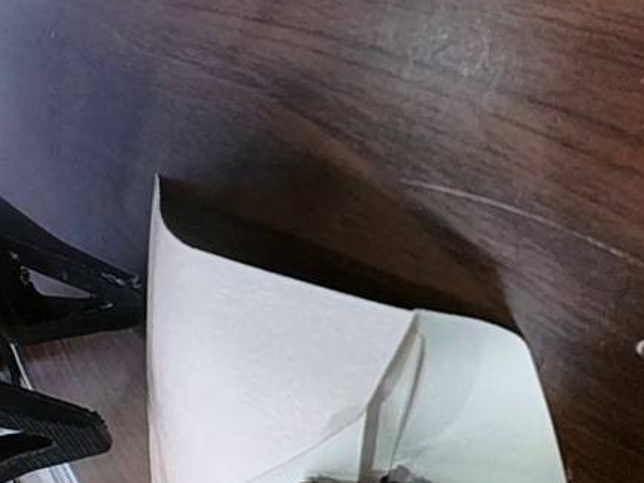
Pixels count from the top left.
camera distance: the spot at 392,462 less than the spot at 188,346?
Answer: yes
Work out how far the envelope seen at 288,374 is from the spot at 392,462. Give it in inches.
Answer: about 1.1 inches
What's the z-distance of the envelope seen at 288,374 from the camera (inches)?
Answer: about 4.0 inches
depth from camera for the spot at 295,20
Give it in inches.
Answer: about 3.8 inches
